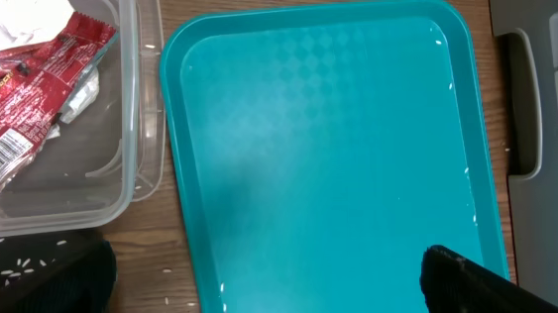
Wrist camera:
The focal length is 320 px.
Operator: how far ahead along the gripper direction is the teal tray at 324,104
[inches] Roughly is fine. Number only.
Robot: 8
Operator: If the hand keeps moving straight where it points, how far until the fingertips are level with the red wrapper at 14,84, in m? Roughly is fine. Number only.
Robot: 0.13
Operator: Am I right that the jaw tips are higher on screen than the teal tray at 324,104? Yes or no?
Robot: no
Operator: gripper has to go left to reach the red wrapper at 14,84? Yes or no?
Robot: yes
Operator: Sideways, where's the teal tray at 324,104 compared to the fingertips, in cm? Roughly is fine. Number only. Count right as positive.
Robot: +5
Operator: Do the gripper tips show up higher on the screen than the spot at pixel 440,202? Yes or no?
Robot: no
